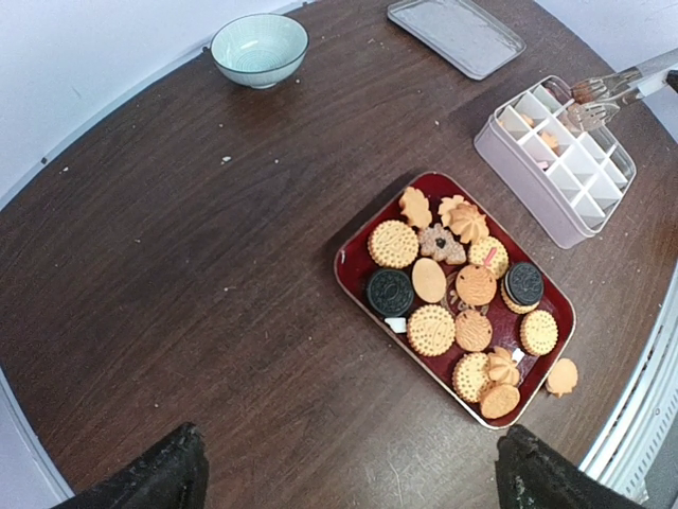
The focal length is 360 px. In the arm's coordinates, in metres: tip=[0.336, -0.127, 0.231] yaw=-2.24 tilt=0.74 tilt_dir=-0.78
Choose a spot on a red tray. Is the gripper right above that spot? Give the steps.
Red tray: pixel (354, 265)
Where the gripper would land: (325, 401)
Offset right in the picture ≈ 0.025 m
Offset up in the picture ≈ 0.125 m
Picture right, in the arm's axes = (cos(yaw), sin(yaw)) = (cos(-2.24), sin(-2.24)) = (-0.620, -0.784)
Picture up, in the arm's axes = (-sin(yaw), cos(yaw)) = (0.784, -0.620)
Move = offset right × picture right + offset up × picture up = 0.025 × (-0.620, -0.784) + 0.125 × (0.784, -0.620) = (0.083, -0.097) m
Target = tip + move = (0.336, -0.127) + (0.083, -0.097) = (0.419, -0.224) m
Distance to move = √(0.083² + (-0.097)²) = 0.128 m
Lined up (within 0.02 m)? 0.128 ≥ 0.02, so no
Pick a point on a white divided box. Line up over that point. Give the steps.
White divided box: pixel (583, 169)
Where the gripper would land: (325, 401)
Offset right in the picture ≈ 0.304 m
Offset up in the picture ≈ 0.248 m
Picture right, in the arm's axes = (cos(yaw), sin(yaw)) = (cos(-2.24), sin(-2.24)) = (-0.620, -0.784)
Picture up, in the arm's axes = (-sin(yaw), cos(yaw)) = (0.784, -0.620)
Move = offset right × picture right + offset up × picture up = 0.304 × (-0.620, -0.784) + 0.248 × (0.784, -0.620) = (0.006, -0.392) m
Target = tip + move = (0.336, -0.127) + (0.006, -0.392) = (0.342, -0.519) m
Distance to move = √(0.006² + (-0.392)²) = 0.392 m
Lined up before moving (within 0.02 m)? 0.392 ≥ 0.02, so no
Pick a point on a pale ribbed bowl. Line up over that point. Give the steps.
Pale ribbed bowl: pixel (260, 48)
Where the gripper would land: (325, 401)
Offset right in the picture ≈ -0.095 m
Offset up in the picture ≈ 0.390 m
Picture right, in the arm's axes = (cos(yaw), sin(yaw)) = (cos(-2.24), sin(-2.24)) = (-0.620, -0.784)
Picture up, in the arm's axes = (-sin(yaw), cos(yaw)) = (0.784, -0.620)
Move = offset right × picture right + offset up × picture up = -0.095 × (-0.620, -0.784) + 0.390 × (0.784, -0.620) = (0.365, -0.167) m
Target = tip + move = (0.336, -0.127) + (0.365, -0.167) = (0.701, -0.294) m
Distance to move = √(0.365² + (-0.167)²) = 0.401 m
Lined up before moving (within 0.02 m)? 0.401 ≥ 0.02, so no
